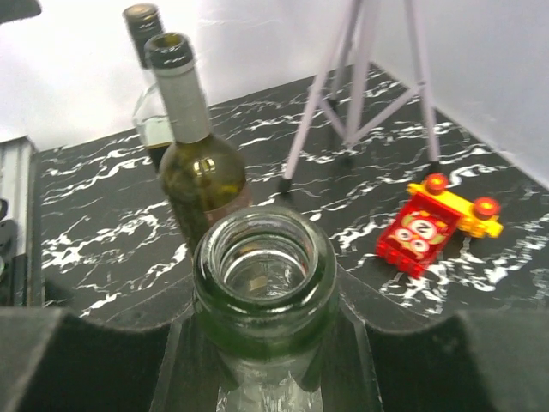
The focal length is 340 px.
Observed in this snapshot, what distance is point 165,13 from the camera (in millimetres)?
574

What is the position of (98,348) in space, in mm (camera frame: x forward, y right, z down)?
(39, -21, 16)

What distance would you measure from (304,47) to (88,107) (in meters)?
0.460

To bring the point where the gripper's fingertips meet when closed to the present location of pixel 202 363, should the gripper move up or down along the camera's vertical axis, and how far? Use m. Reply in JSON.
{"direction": "down", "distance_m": 0.017}

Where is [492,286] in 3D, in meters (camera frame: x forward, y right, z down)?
(0.401, 0.262, 0.092)

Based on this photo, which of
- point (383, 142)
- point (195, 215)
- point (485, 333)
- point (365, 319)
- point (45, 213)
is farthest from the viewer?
point (383, 142)

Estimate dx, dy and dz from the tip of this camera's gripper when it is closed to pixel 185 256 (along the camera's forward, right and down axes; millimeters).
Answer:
(299, -118, 43)

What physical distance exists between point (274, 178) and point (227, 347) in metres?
0.456

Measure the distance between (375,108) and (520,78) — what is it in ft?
0.749

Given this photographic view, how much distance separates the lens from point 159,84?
215 mm

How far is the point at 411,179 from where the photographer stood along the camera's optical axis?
0.520 meters

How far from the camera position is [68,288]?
425 mm

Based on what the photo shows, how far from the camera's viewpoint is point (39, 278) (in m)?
0.437

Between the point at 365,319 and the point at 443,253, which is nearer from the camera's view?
the point at 365,319

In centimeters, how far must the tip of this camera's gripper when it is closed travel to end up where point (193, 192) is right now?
13.3

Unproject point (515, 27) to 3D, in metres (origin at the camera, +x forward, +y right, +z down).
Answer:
(0.479, 0.346, -0.262)

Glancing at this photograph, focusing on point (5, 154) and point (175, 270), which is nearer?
point (175, 270)

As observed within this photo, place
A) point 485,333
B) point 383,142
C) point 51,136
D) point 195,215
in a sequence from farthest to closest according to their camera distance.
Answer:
point 51,136 → point 383,142 → point 195,215 → point 485,333

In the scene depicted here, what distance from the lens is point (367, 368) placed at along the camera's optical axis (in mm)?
56

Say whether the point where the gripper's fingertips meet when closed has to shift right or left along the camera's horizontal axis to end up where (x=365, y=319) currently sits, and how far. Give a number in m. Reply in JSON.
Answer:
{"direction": "right", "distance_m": 0.020}

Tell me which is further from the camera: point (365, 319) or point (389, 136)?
point (389, 136)

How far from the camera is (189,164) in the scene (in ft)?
0.840

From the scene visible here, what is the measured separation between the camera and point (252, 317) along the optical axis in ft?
0.272

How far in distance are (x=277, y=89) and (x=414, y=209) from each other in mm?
400

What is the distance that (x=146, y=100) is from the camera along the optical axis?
32.6cm

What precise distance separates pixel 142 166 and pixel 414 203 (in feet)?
1.419

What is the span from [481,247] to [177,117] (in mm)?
411
